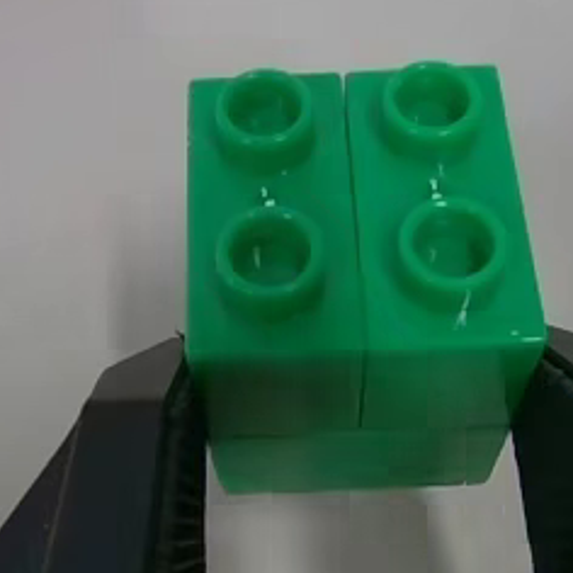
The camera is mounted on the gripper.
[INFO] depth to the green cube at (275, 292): 8.6cm
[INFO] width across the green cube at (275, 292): 1.6cm
